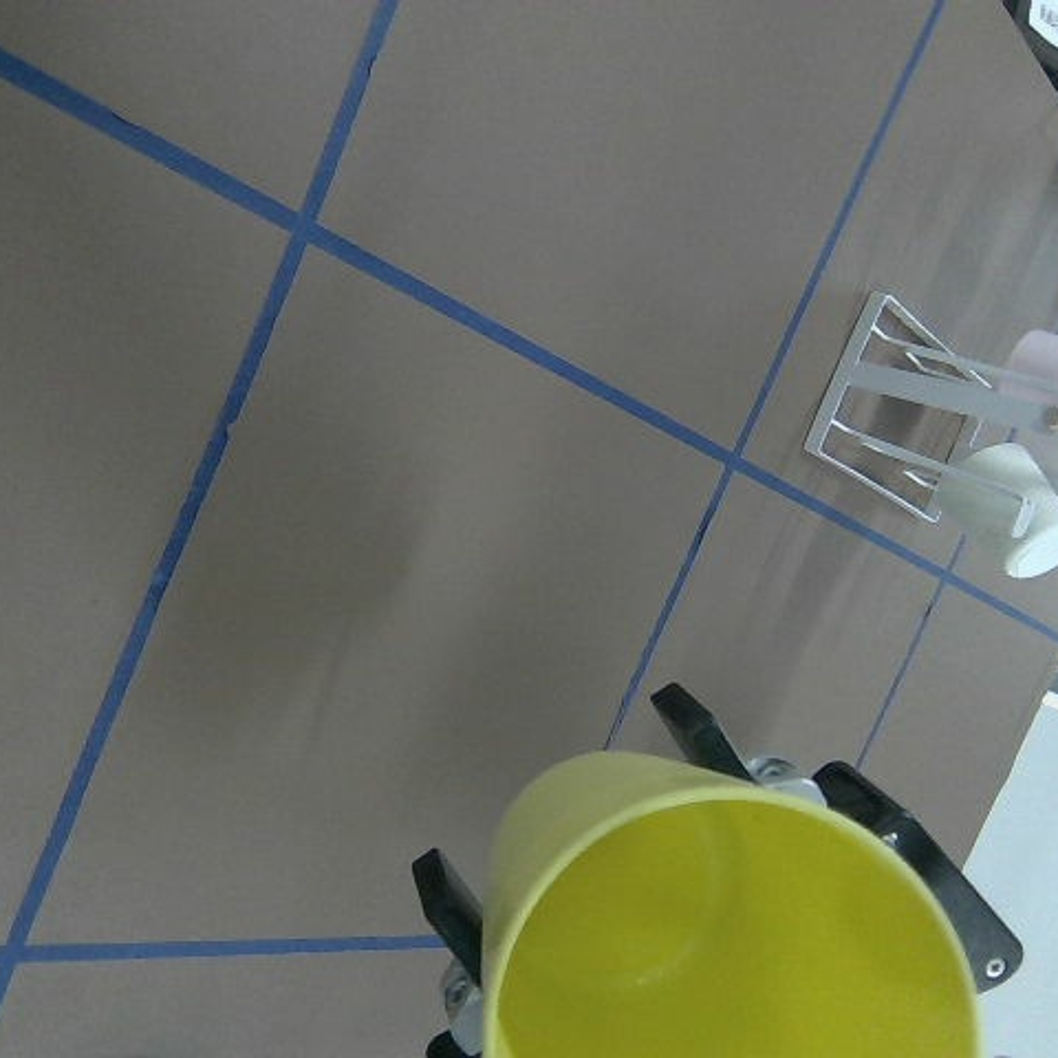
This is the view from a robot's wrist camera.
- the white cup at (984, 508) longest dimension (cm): 10.2
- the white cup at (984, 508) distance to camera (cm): 76.8
